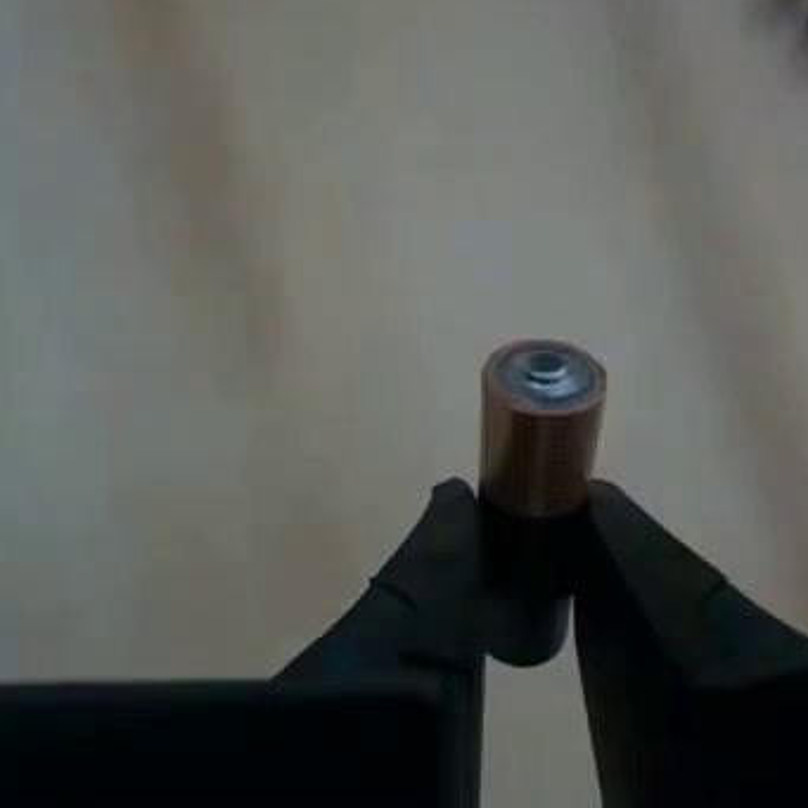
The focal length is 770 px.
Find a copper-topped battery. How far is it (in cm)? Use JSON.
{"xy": [543, 377], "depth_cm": 8.8}
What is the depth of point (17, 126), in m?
0.168
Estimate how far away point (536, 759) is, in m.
0.179
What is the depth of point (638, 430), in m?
0.202
